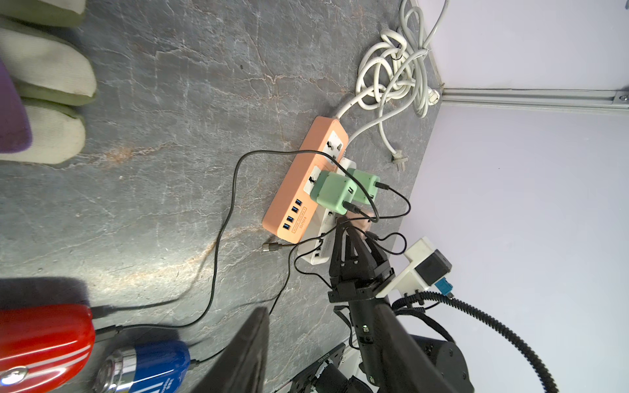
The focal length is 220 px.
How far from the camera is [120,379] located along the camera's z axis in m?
0.175

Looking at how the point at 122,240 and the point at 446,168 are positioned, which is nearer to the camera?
the point at 122,240

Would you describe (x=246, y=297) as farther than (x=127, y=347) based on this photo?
Yes

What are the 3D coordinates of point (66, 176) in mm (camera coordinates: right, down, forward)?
(-167, -11, 147)

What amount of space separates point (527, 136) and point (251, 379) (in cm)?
81.7

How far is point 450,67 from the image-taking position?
0.602m

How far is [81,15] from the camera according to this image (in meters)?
0.125

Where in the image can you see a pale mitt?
(50, 68)

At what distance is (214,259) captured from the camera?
0.245 metres

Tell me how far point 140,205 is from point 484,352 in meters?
0.842

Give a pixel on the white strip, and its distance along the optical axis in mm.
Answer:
(314, 259), 331 mm

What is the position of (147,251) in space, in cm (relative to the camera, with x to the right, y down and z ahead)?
(-14.9, 4.7, 19.4)

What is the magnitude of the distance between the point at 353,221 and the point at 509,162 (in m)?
0.583

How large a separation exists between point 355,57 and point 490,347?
2.510 ft

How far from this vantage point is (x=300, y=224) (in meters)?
0.290

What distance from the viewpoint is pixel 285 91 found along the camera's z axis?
0.837ft

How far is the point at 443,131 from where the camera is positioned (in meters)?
0.716

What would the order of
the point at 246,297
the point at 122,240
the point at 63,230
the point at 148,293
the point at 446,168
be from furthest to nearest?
the point at 446,168
the point at 246,297
the point at 148,293
the point at 122,240
the point at 63,230

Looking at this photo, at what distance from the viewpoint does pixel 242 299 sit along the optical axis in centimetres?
29.2
